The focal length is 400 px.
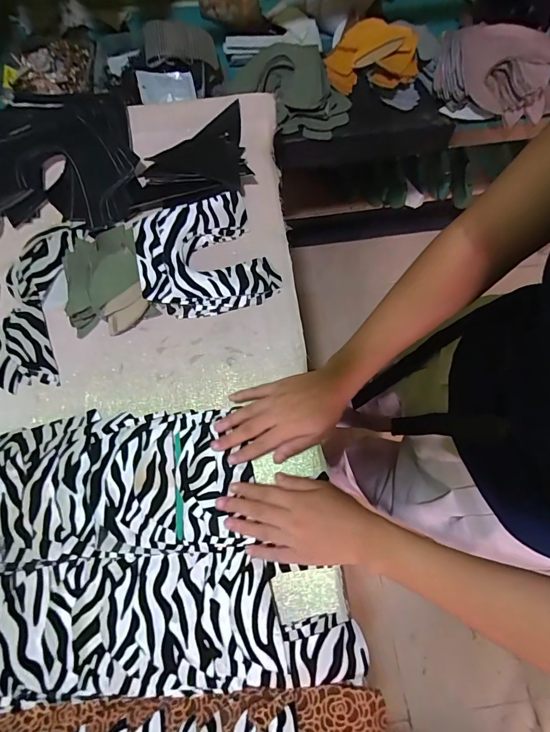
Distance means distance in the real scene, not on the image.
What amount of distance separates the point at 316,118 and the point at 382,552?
74.9cm

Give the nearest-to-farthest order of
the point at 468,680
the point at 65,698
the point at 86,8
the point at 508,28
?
the point at 65,698
the point at 508,28
the point at 86,8
the point at 468,680

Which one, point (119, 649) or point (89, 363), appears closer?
point (119, 649)

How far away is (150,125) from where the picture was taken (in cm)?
59.6

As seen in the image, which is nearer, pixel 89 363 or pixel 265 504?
pixel 265 504

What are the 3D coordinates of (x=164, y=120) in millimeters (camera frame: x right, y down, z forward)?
(-166, -370, 600)

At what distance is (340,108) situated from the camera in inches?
30.22

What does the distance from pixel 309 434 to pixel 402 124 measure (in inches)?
26.76

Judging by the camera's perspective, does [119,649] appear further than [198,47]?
No

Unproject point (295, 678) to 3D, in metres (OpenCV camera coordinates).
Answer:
(0.020, 0.309, 0.393)

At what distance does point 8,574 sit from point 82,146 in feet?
1.828

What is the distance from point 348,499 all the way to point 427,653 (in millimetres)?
983

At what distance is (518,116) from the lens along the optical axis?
0.781 meters

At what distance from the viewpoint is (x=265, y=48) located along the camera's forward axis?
0.786 meters

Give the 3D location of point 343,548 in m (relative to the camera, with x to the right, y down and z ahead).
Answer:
(0.063, 0.168, 0.365)

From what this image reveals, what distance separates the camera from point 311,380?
440 mm

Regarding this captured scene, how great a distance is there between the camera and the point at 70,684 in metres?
0.394

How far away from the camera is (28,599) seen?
1.351ft

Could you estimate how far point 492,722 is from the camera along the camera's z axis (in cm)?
102.7

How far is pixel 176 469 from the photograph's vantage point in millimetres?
452

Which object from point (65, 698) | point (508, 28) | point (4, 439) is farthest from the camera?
point (508, 28)

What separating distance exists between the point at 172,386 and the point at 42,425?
157 millimetres

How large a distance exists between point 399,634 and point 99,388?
3.500 ft
